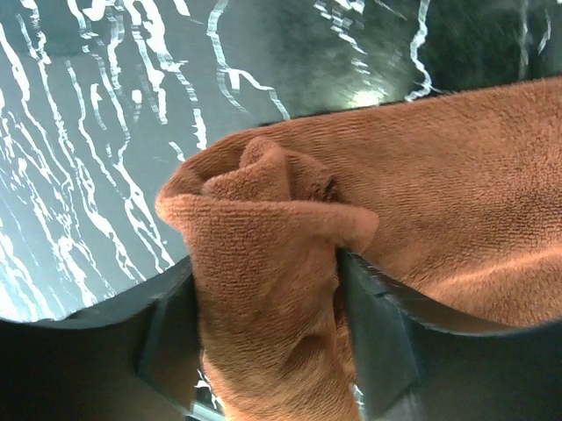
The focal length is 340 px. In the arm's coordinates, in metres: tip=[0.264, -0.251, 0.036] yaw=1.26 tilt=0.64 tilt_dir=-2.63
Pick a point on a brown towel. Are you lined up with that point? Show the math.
Brown towel: pixel (440, 188)
Where the gripper would land if lowered straight down: (277, 258)
Offset right in the image ≈ 0.056 m
Offset up in the image ≈ 0.038 m
Image right, in the arm's axes = (cos(yaw), sin(yaw)) = (cos(1.26), sin(1.26)) = (0.306, 0.952)
Image up, in the arm's axes = (-sin(yaw), cos(yaw)) = (-0.952, 0.306)
Move = offset right · image right + offset up · image up = 0.056 · (0.306, 0.952) + 0.038 · (-0.952, 0.306) = (-0.019, 0.065) m
New position = tip + move = (0.264, -0.251) + (-0.019, 0.065) = (0.245, -0.186) m
Distance to move = √((-0.019)² + 0.065²) = 0.068 m
Lined up (within 0.02 m)? 0.068 ≥ 0.02, so no
